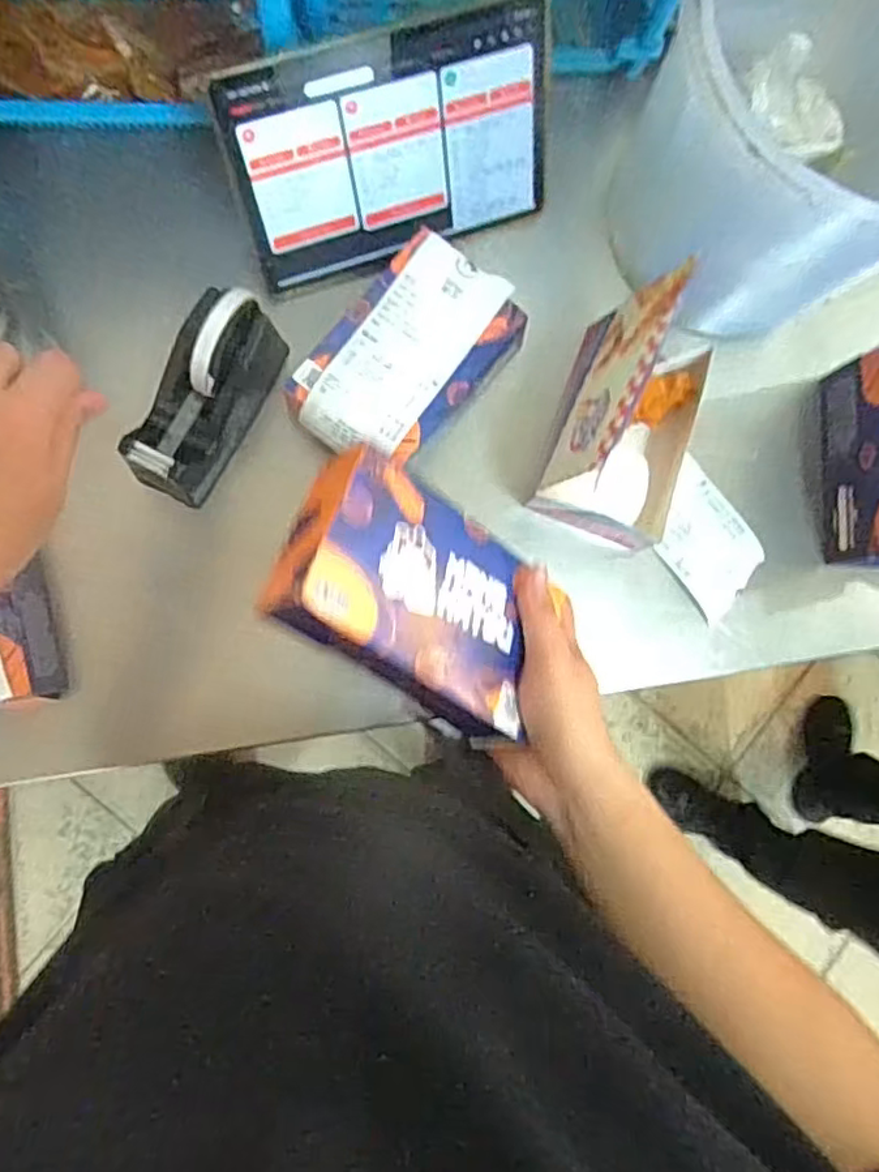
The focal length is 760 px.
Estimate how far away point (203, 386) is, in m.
0.556
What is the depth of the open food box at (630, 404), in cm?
59.0
